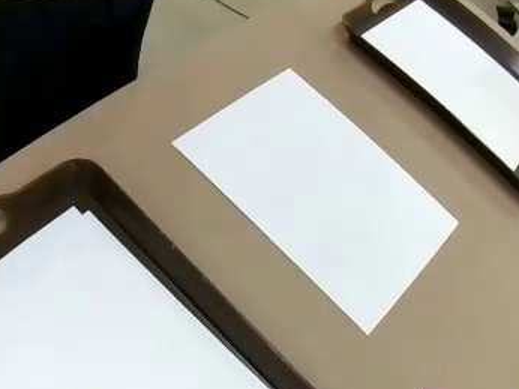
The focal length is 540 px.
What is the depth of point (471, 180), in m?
0.684
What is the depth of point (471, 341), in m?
0.575
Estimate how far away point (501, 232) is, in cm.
66.0
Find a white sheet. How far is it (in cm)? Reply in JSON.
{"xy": [321, 189], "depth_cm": 61.2}
